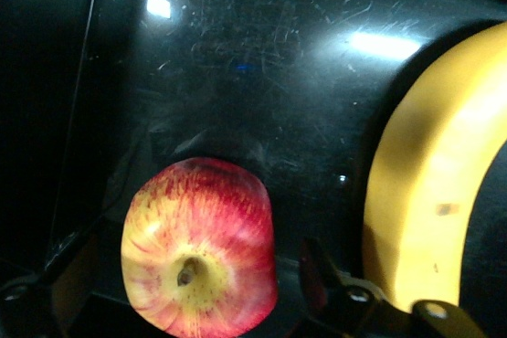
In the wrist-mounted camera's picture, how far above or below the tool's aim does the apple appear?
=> Up by 0.8 inches
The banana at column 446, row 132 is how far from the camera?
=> 5.4 inches
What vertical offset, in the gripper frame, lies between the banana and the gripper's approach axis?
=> Up by 2.4 inches
